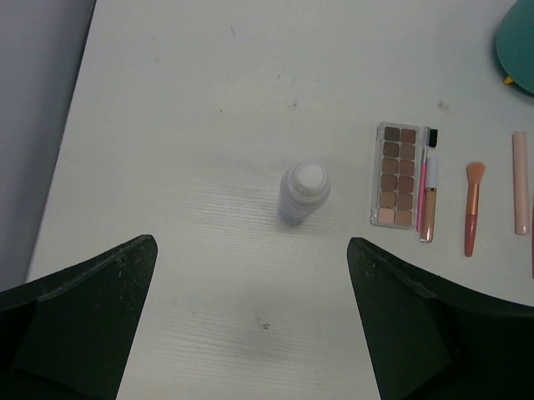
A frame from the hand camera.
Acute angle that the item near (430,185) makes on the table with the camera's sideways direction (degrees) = 81
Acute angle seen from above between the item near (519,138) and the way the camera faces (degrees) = 0
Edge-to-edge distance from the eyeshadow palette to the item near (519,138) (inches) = 4.5
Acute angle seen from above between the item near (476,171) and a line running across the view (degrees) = 81
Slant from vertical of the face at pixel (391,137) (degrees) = 88
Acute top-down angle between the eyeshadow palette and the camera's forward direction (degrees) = 3
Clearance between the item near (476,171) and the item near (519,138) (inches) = 1.5
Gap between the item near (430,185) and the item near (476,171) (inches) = 1.4
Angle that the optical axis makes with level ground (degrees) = 79
